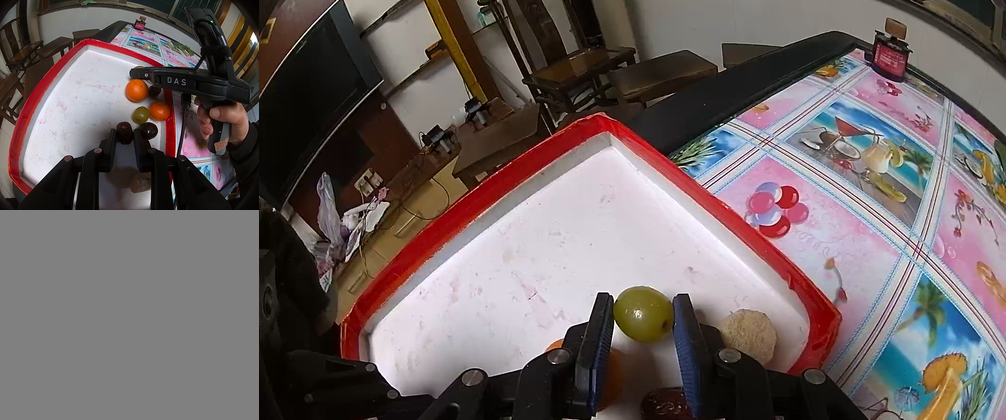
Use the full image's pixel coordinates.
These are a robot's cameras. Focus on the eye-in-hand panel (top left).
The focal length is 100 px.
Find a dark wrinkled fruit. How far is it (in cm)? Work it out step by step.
Pixel: (124, 135)
Opposite edges: (123, 121), (126, 144)
Size in pixels = √((126 - 123)² + (144 - 121)²) = 23 px
Actual size ≈ 2.9 cm
Distance = focal length × actual size / size in pixels = 100 × 2.9 / 23 = 12.6 cm
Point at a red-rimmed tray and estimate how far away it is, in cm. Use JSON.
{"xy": [49, 77], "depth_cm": 11.8}
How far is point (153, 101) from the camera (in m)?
0.179
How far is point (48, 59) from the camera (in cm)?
55.5
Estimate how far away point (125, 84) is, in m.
0.179
